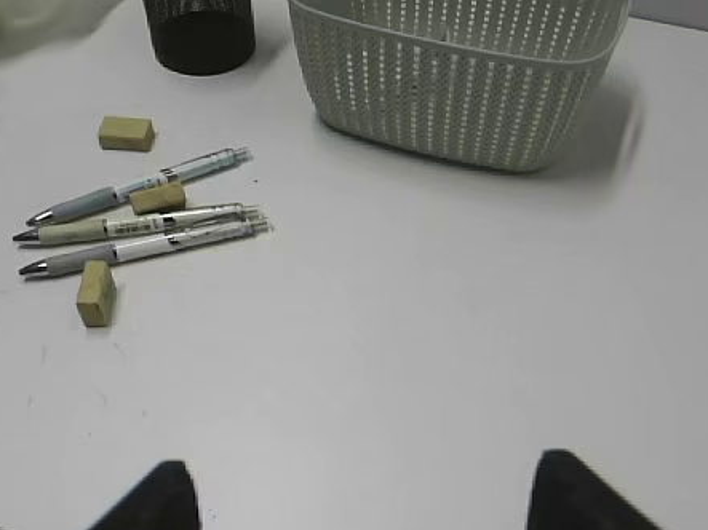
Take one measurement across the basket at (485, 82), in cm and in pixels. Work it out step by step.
True size ≈ 18.5 cm
Edge pixels: (307, 85), (596, 85)
Apparent size = 596 − 307 = 289 px
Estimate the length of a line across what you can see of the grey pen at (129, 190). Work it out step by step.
True size ≈ 14.5 cm
Edge pixels: (28, 224), (247, 151)
Apparent size = √((247 − 28)² + (224 − 151)²) = 231 px
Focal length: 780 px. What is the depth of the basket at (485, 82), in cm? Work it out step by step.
Distance from the camera = focal length × true size ÷ apparent size = 780 × 18.5 ÷ 289 = 49.9 cm
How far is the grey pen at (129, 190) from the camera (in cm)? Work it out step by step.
Distance from the camera = focal length × true size ÷ apparent size = 780 × 14.5 ÷ 231 = 49.0 cm
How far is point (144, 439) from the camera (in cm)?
39.0
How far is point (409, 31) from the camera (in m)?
0.603
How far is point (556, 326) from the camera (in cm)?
43.7
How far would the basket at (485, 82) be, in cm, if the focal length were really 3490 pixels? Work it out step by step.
Distance from the camera = focal length × true size ÷ apparent size = 3490 × 18.5 ÷ 289 = 223.4 cm
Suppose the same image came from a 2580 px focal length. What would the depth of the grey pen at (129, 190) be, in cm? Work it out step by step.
Distance from the camera = focal length × true size ÷ apparent size = 2580 × 14.5 ÷ 231 = 161.9 cm
